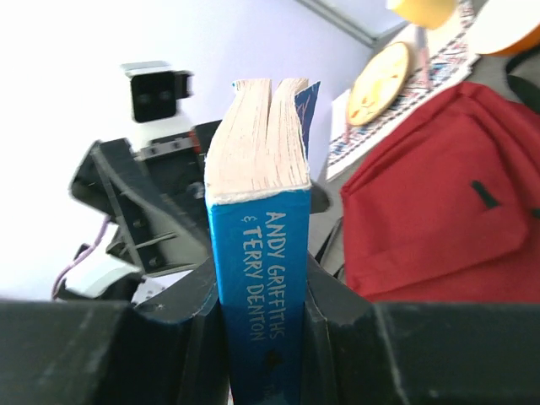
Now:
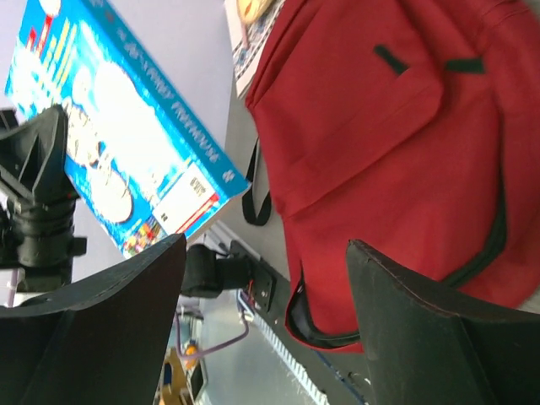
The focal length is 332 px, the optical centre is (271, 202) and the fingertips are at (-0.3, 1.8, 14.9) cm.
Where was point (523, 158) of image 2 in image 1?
out of view
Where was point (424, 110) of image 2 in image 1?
[507, 243]
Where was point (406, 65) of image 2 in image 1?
[497, 202]
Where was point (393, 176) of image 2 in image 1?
[469, 288]
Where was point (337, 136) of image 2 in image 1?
[422, 242]
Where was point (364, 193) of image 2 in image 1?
[438, 295]
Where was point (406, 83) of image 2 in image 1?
[494, 216]
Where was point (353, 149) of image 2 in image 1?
[435, 257]
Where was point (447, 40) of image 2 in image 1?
[536, 193]
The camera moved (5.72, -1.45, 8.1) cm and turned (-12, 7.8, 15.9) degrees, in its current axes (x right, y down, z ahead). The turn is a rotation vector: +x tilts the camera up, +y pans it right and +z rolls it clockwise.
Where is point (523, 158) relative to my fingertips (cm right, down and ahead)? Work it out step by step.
Same point in image 1: out of view, so can't triangulate
Depth by eye ≈ 20.7 cm
Right of the camera ≈ 16.0 cm
Down from the camera ≈ -2.8 cm
Offset = (right, down, depth) − fingertips = (16.0, -2.8, 20.7) − (-0.3, 1.8, 14.9) = (16.3, -4.6, 5.8) cm
Between the fingers? no
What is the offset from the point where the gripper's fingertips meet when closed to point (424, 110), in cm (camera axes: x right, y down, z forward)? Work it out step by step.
Same point in image 1: (507, 243)
Lens distortion: small, but the shift is too small to rely on once the turn is undone
Depth by eye ≈ 27.4 cm
Right of the camera ≈ 12.8 cm
Down from the camera ≈ -7.6 cm
Offset = (right, down, depth) − fingertips = (12.8, -7.6, 27.4) − (-0.3, 1.8, 14.9) = (13.1, -9.4, 12.5) cm
Between the fingers? no
